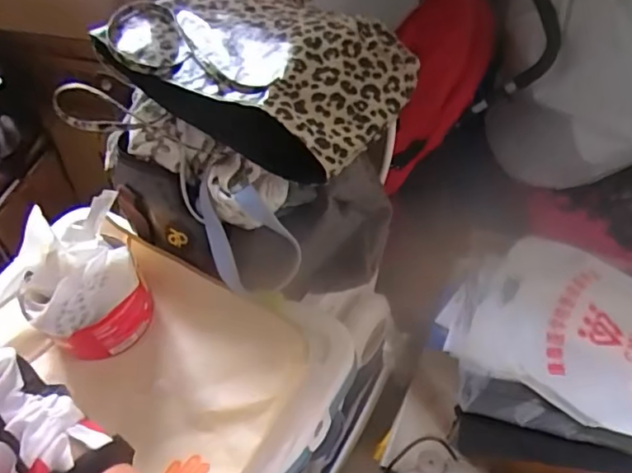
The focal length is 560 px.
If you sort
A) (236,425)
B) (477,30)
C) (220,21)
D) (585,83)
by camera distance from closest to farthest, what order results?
(236,425) < (220,21) < (585,83) < (477,30)

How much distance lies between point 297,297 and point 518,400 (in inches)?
15.30

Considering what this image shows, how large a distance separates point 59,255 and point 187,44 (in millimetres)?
314

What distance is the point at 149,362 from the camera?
745 millimetres

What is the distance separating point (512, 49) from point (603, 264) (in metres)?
0.443

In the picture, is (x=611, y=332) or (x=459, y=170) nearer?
(x=611, y=332)

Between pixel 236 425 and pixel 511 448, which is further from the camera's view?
pixel 511 448

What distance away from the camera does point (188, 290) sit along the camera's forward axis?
0.786 metres

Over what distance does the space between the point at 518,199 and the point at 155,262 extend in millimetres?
814

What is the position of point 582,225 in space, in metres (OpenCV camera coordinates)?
(0.557, -0.023, 1.153)

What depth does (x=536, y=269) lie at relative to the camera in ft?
3.290

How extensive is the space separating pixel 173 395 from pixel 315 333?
19.8 centimetres

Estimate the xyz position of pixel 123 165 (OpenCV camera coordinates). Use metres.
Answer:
(-0.257, -0.095, 0.747)

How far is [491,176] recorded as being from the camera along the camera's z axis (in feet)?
4.155

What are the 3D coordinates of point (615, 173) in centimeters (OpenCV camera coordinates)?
(63.1, -13.3, 116.1)

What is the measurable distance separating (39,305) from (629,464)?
32.97 inches

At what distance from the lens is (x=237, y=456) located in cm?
63.2

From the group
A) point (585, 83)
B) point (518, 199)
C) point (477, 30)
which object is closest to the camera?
point (585, 83)

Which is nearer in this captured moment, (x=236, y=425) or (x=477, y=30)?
(x=236, y=425)

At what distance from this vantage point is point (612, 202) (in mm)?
1150

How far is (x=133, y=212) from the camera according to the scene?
790mm

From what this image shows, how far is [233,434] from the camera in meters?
0.648

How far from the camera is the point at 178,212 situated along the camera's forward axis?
739 mm
